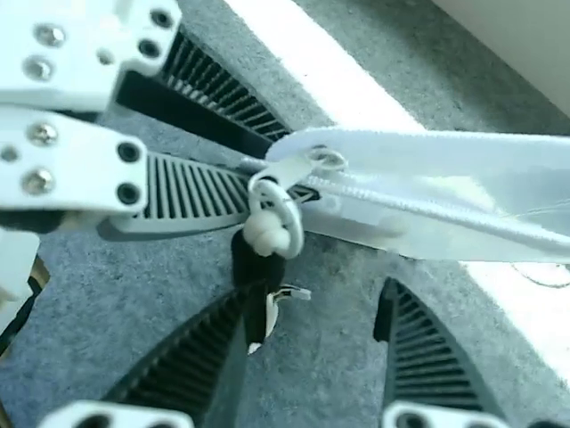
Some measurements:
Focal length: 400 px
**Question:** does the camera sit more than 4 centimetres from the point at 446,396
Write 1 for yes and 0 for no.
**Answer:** 1

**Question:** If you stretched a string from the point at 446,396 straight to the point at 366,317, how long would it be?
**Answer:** 21 centimetres

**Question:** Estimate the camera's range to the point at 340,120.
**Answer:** Somewhere near 37 centimetres.

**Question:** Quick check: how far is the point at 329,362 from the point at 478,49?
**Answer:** Approximately 39 centimetres.

